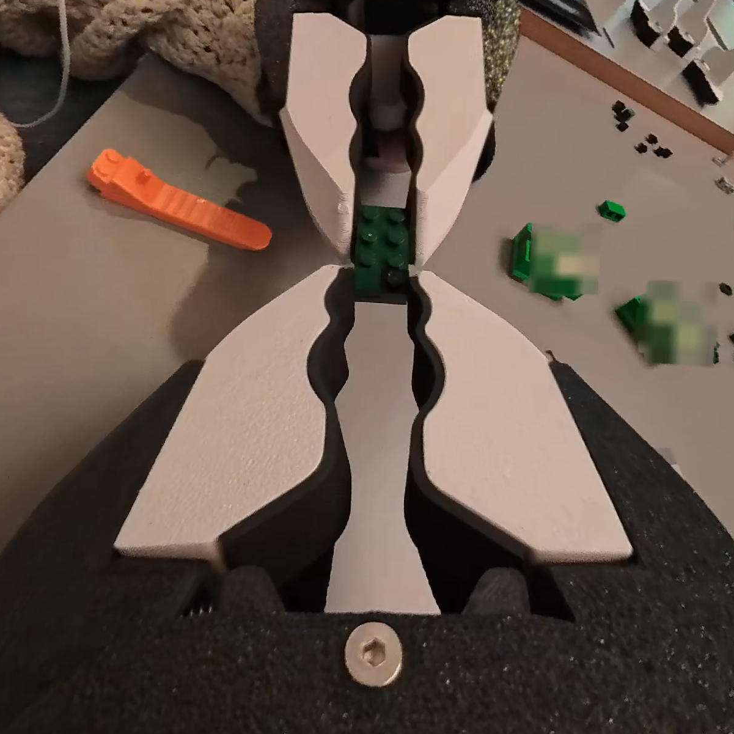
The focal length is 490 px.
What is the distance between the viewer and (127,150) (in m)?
0.207

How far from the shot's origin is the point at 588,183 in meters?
0.353

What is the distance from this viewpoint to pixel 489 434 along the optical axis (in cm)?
8.0

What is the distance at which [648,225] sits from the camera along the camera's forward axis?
35.9cm

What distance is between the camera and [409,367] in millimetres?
216

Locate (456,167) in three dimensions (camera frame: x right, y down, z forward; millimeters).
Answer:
(28, -63, 146)

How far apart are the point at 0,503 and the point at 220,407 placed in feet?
0.326

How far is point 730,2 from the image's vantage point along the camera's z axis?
0.872m

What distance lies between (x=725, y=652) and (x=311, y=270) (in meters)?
0.189

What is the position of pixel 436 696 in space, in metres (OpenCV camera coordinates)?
(0.007, 0.030, 0.050)

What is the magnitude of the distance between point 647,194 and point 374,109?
297mm

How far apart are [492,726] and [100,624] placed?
1.68 inches

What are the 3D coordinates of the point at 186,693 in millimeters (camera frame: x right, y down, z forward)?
(-17, 30, 51)

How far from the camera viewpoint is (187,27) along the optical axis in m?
0.227

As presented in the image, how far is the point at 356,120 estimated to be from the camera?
0.501 ft

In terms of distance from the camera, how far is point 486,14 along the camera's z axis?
0.159 m
